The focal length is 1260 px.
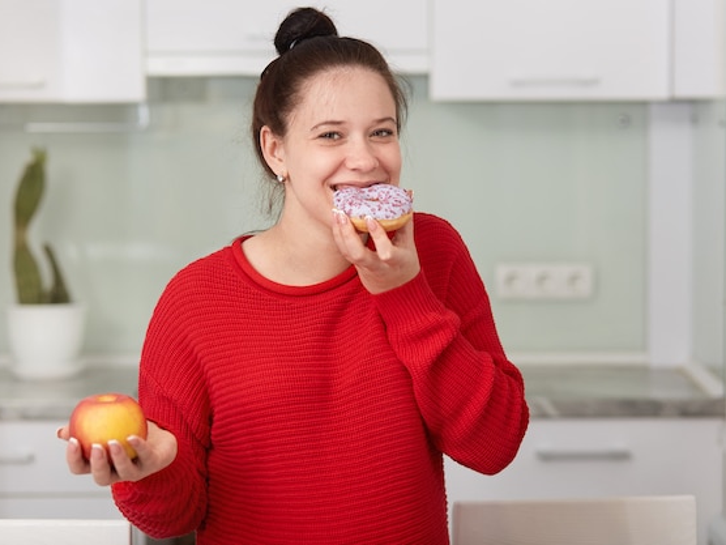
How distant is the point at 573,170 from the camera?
313 centimetres

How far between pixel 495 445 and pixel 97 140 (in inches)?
73.8

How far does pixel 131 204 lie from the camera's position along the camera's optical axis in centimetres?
316

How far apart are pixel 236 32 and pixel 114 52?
0.28m

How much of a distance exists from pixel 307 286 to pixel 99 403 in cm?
36

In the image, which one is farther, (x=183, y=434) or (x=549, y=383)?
(x=549, y=383)

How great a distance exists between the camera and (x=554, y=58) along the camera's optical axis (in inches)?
109

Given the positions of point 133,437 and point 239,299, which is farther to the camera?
point 239,299

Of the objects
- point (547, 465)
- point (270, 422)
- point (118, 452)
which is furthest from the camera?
point (547, 465)

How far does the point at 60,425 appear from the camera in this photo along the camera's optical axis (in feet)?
8.86

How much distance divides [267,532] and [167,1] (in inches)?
61.4

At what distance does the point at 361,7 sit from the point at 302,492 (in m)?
1.49

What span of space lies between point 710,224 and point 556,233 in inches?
16.1

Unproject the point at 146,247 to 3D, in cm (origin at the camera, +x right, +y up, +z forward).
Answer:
(-54, 6, 317)

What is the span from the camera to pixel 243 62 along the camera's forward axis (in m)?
2.79

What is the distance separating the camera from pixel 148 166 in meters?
3.15

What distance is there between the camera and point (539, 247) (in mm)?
3142

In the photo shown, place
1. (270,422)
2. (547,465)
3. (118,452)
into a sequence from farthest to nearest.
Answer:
(547,465) → (270,422) → (118,452)

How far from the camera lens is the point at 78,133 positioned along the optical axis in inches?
124

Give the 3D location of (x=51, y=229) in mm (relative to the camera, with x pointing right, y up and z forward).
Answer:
(-781, 108, 3160)

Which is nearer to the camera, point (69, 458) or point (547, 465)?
point (69, 458)

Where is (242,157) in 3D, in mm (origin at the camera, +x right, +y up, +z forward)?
(-298, 283, 3103)

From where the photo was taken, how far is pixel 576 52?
109 inches
